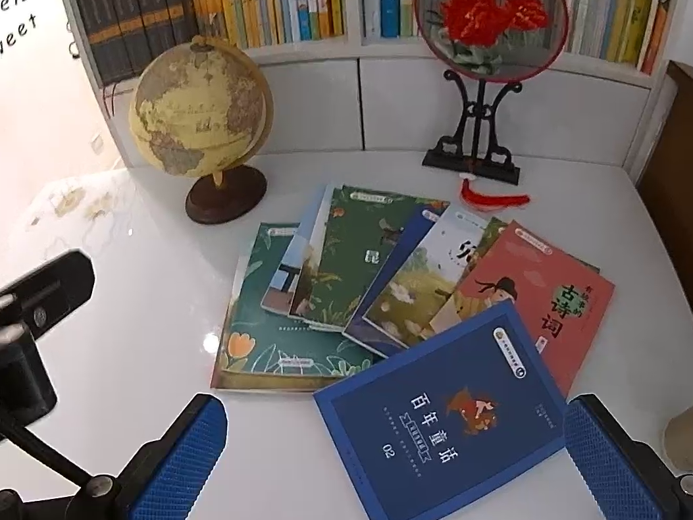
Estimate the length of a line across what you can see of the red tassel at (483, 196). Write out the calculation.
Real size ≈ 8.5 cm
Edge pixels: (460, 189), (516, 206)
Size in pixels = √((516 − 460)² + (206 − 189)²) = 59 px
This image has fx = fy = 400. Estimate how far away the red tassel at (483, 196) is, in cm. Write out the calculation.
Distance from the camera = focal length × real size / size in pixels = 400 × 8.5 / 59 = 57.6 cm
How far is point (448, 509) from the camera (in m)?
0.31
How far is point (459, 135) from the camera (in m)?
0.57
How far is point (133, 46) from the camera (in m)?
0.47
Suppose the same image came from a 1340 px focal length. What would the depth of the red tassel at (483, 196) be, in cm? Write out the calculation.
Distance from the camera = focal length × real size / size in pixels = 1340 × 8.5 / 59 = 193.1 cm
